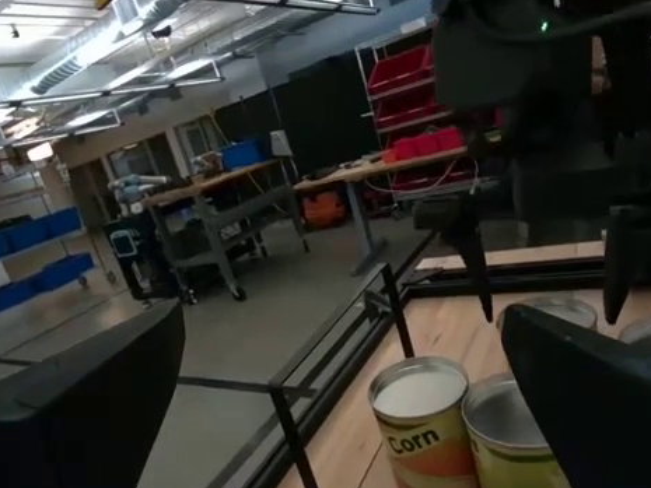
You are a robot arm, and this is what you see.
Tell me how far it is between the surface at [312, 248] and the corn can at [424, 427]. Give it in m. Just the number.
4.24

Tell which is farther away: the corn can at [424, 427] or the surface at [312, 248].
surface at [312, 248]

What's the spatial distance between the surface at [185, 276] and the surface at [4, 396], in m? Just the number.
4.18

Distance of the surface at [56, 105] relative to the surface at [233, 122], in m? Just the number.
2.01

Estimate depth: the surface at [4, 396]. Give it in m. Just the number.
0.06

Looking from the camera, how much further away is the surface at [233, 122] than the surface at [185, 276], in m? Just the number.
0.96

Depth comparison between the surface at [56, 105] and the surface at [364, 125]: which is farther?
surface at [56, 105]

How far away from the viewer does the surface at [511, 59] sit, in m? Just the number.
0.24

